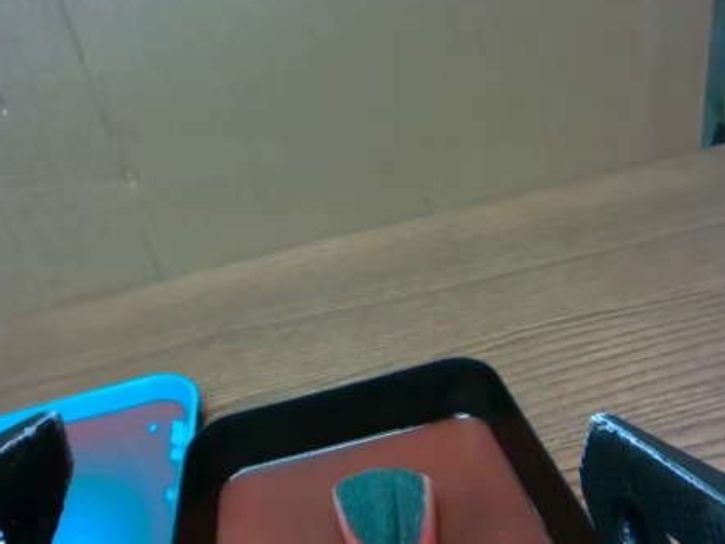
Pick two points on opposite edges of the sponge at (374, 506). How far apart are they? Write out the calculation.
Physical size ≈ 4.8 cm
Opposite edges: (335, 506), (432, 506)
Size in the image = 432 - 335 = 97 px
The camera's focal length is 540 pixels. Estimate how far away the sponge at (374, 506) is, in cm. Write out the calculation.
Depth = focal length × physical size / size in the image = 540 × 4.8 / 97 = 26.7 cm
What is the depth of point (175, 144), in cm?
58.9
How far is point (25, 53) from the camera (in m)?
0.545
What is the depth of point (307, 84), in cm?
57.4
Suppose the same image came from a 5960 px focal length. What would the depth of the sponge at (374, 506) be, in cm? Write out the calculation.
Depth = focal length × physical size / size in the image = 5960 × 4.8 / 97 = 294.9 cm
